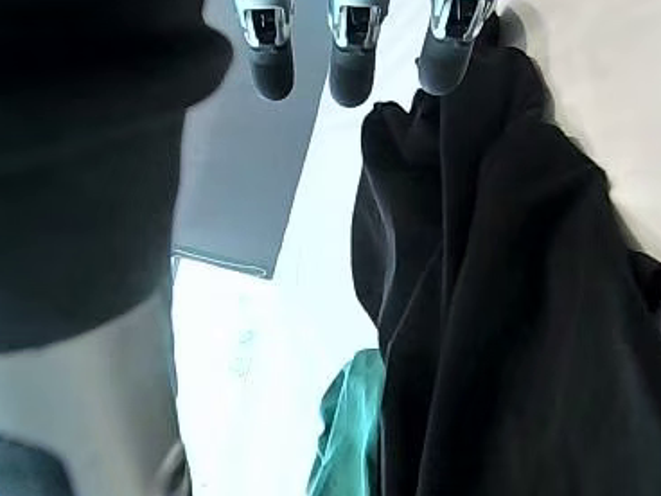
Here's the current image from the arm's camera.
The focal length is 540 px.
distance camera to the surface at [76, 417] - 0.073 metres
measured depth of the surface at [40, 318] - 0.065 metres
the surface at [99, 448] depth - 0.077 metres
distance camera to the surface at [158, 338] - 0.080 metres
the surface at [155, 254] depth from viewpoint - 0.071 metres
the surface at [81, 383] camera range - 0.071 metres
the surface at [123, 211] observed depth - 0.064 metres
